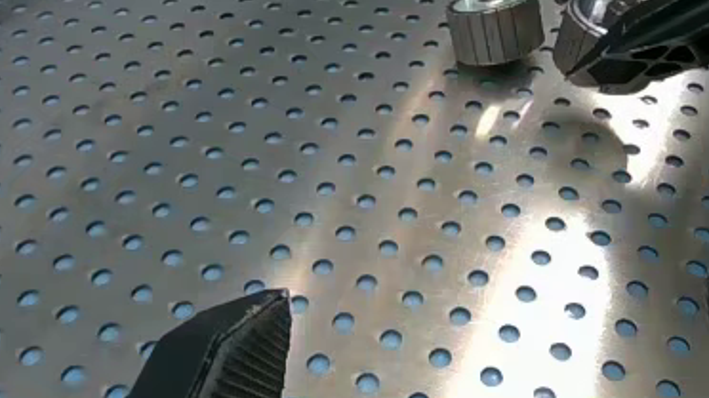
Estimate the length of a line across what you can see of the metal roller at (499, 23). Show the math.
Physical size ≈ 3.3 cm
Opposite edges: (452, 34), (540, 15)
Size in the image = sqrt((540 - 452)^2 + (34 - 15)^2) = 90 px
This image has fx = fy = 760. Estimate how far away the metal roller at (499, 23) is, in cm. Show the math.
Distance from the camera = focal length * physical size / size in the image = 760 * 3.3 / 90 = 27.9 cm
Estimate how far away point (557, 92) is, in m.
0.280
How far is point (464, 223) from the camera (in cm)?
23.6
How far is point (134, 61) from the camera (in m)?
0.291
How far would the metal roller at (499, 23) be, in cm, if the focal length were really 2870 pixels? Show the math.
Distance from the camera = focal length * physical size / size in the image = 2870 * 3.3 / 90 = 105.2 cm
